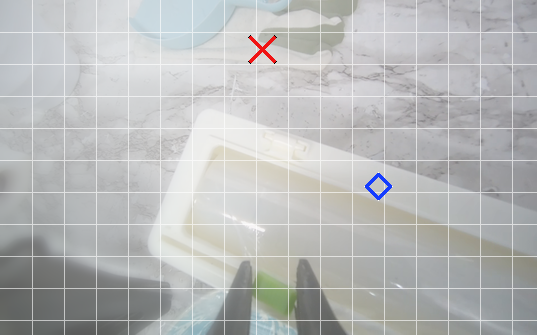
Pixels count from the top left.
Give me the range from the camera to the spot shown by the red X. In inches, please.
~8.0 inches.
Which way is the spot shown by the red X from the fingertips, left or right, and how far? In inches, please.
0.4 inches to the left.
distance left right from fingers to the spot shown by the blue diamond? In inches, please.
2.3 inches to the right.
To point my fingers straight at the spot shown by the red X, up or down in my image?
Up.
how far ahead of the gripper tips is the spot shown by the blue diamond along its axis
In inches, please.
~1.0 inches.
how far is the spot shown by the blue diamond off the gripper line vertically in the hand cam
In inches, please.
1.3 inches up.
